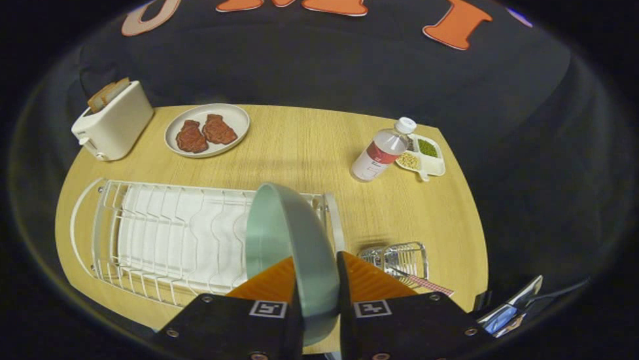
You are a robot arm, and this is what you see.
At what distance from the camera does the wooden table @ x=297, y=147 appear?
About 454 mm.
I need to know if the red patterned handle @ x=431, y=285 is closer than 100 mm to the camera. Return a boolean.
false
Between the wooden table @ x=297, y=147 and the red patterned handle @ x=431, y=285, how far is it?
They're about 398 mm apart.
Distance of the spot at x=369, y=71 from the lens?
I'd say 465 mm.
